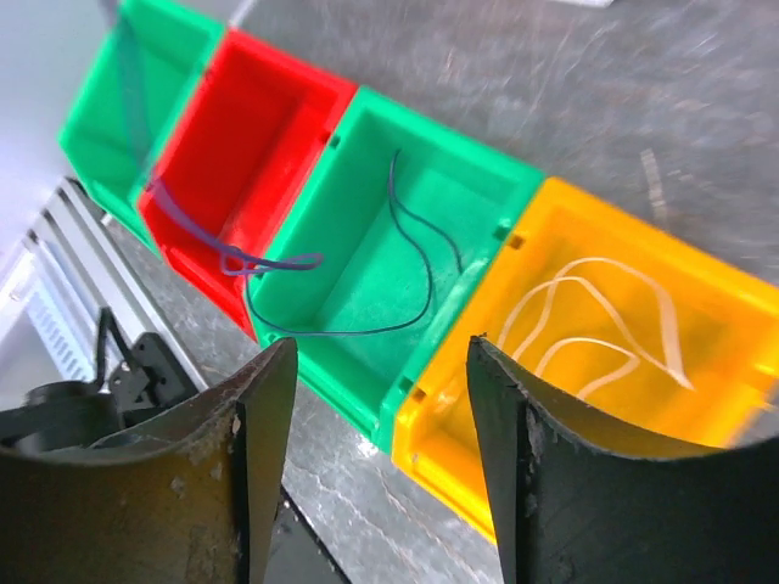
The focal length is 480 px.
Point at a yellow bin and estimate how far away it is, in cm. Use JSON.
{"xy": [718, 286], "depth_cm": 19.2}
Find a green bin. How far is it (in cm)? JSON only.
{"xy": [487, 183], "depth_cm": 25.7}
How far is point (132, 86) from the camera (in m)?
0.40
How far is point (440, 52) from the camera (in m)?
0.34
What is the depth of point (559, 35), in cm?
30.9
